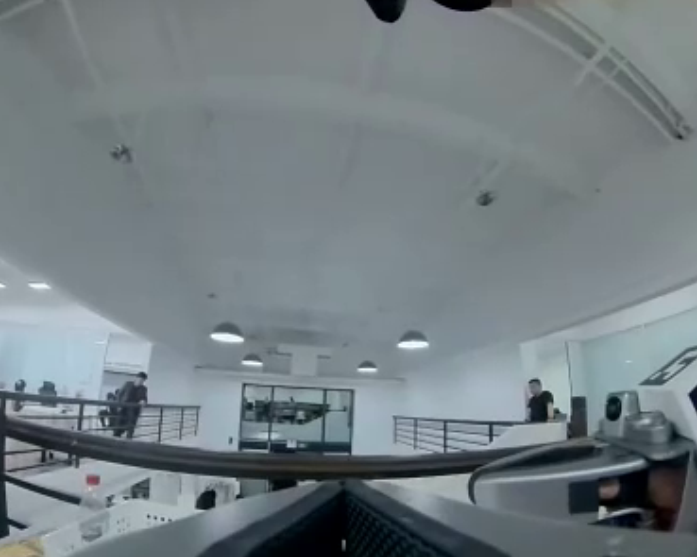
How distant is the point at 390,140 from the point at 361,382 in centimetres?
599.8

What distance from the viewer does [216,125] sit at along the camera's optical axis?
8.066ft

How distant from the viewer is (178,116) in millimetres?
2299

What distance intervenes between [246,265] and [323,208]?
1.739 m

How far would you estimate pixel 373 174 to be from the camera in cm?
305.0

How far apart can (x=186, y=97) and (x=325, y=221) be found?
6.834 ft

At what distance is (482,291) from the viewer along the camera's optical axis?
14.865 ft

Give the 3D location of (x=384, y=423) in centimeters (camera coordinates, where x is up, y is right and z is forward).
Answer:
(-374.4, 97.9, 672.6)

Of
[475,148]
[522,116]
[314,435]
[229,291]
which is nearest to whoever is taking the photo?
[522,116]

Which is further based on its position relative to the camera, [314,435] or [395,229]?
[314,435]

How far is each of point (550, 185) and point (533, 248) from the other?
1.037 m

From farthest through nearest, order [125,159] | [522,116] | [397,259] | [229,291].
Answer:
[229,291], [397,259], [522,116], [125,159]

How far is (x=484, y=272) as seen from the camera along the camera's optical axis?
14.674 feet

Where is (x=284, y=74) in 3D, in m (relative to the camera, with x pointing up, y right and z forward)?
(1.660, -0.484, 2.098)

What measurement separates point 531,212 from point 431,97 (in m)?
1.954

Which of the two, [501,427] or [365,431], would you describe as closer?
[501,427]

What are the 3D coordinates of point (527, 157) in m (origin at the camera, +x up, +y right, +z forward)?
(1.285, 1.804, 2.646)

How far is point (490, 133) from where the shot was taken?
2.497 m

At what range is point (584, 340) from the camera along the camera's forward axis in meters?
4.200

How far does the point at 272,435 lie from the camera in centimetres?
627.9

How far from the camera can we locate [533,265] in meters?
3.702

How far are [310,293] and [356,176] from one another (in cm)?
262.0

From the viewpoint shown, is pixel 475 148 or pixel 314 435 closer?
pixel 475 148
